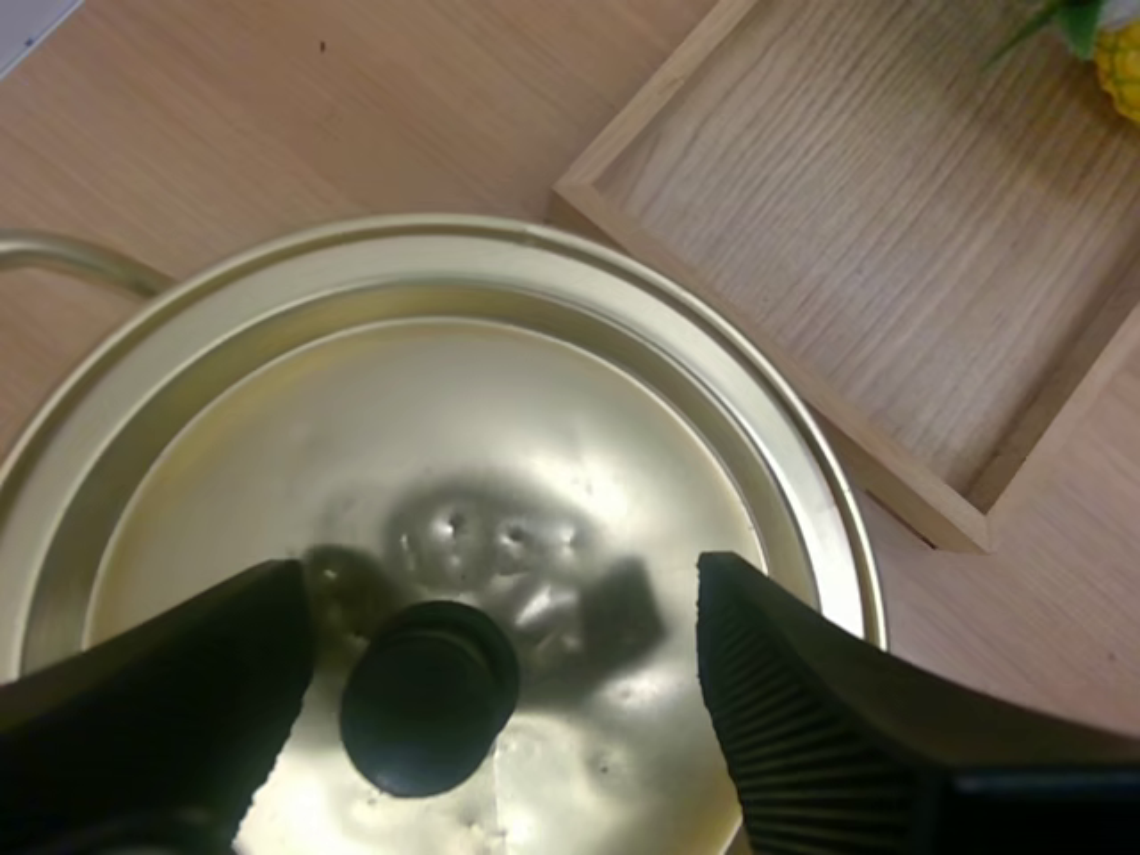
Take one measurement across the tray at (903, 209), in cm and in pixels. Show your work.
Physical size ≈ 16.0 cm
Edge pixels: (693, 33), (1104, 386)
Size in the image = √((1104 - 693)² + (386 - 33)²) = 542 px
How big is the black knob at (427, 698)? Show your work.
Physical size ≈ 3.3 cm
Edge pixels: (374, 785), (481, 613)
Size in the image = √((481 - 374)² + (785 - 613)²) = 203 px
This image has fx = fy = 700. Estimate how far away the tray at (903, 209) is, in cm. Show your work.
Distance from the camera = focal length × physical size / size in the image = 700 × 16.0 / 542 = 20.7 cm
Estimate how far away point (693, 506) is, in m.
0.14
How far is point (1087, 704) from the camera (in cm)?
21.9
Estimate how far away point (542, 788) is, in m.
0.13
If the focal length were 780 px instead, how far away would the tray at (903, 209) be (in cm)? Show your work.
Distance from the camera = focal length × physical size / size in the image = 780 × 16.0 / 542 = 23.0 cm
